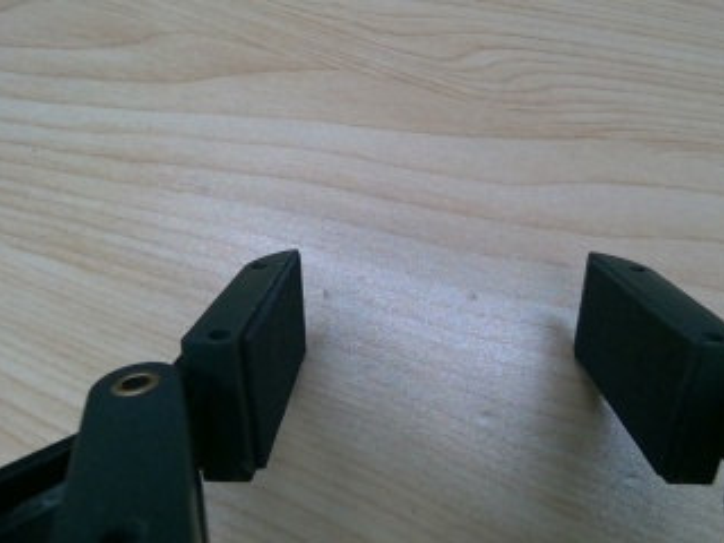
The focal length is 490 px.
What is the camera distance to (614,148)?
128 mm

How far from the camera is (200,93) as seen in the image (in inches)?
5.78

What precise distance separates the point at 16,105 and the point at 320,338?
0.384ft

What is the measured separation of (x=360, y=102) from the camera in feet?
0.464

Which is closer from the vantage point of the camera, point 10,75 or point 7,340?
point 7,340

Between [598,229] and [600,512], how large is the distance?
0.064m

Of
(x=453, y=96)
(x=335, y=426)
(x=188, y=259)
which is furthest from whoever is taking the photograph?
(x=453, y=96)

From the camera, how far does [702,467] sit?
6.4 centimetres

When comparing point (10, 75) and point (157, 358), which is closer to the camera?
point (157, 358)

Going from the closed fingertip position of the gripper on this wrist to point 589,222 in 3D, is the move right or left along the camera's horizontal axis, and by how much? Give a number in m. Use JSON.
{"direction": "right", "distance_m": 0.038}

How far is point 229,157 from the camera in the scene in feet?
0.441

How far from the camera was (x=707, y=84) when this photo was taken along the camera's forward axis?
137 millimetres

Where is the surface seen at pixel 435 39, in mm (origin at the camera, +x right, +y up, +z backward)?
(23, 73, -153)

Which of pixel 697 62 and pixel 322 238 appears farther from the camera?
pixel 697 62

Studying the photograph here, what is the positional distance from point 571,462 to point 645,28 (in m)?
0.140

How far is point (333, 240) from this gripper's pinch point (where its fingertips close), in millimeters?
29

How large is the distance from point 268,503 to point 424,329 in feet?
0.151

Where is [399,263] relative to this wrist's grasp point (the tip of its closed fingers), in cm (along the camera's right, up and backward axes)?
(-0.9, 0.8, -0.4)

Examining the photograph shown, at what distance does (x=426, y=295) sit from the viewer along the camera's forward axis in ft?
0.364

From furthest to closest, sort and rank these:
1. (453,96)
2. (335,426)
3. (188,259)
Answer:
(453,96), (188,259), (335,426)

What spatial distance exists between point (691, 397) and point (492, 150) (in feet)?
0.279

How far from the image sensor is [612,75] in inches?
5.56

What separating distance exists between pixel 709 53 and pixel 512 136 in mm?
75

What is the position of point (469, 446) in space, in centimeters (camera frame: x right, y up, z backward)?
(2.1, -3.4, -9.5)

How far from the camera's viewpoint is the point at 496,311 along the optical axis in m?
0.108

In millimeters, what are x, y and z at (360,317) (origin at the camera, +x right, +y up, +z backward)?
(0, -10, -110)

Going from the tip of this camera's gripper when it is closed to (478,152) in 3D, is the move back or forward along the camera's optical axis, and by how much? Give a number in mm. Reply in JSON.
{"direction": "forward", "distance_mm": 19}
